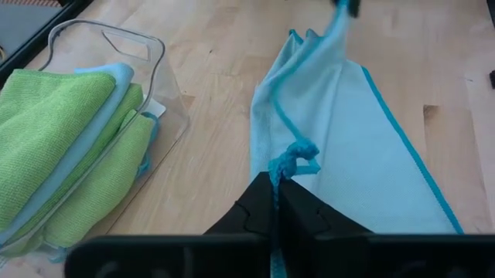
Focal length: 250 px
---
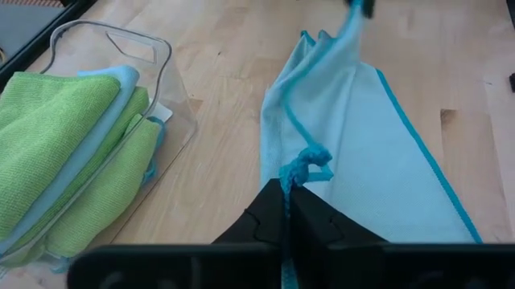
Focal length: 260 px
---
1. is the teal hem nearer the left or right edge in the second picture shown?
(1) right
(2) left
1
